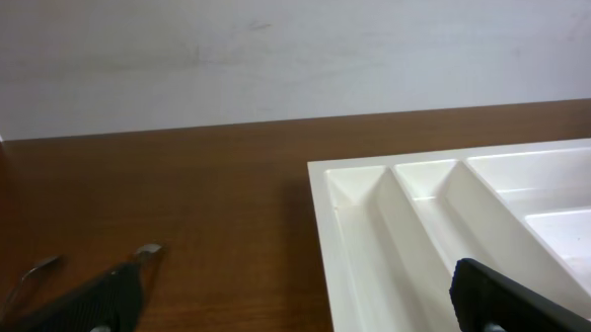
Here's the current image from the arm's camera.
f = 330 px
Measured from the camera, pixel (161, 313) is 27.9 centimeters away.
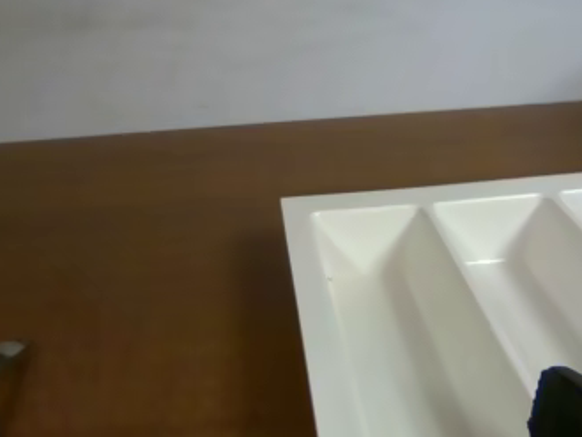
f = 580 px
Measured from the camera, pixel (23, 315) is 36.4 centimeters away.
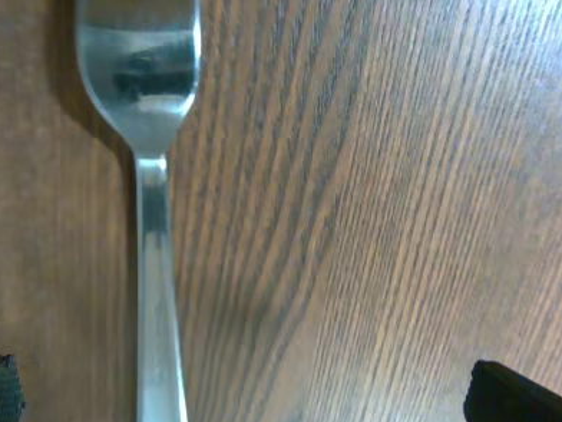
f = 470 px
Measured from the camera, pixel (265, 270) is 14.0 centimeters away.
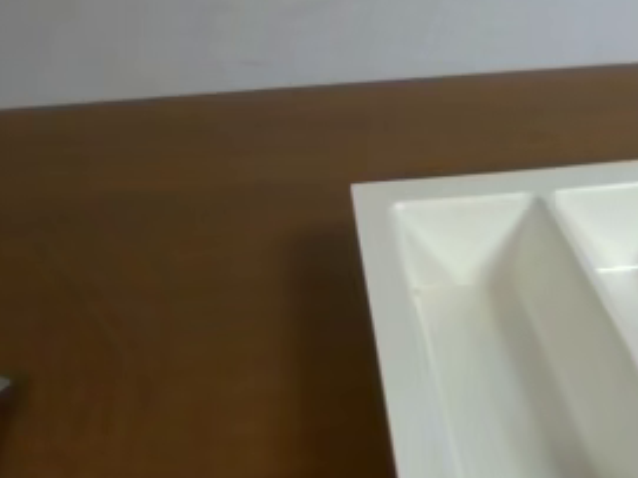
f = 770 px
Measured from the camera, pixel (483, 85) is 58.3 centimeters away.
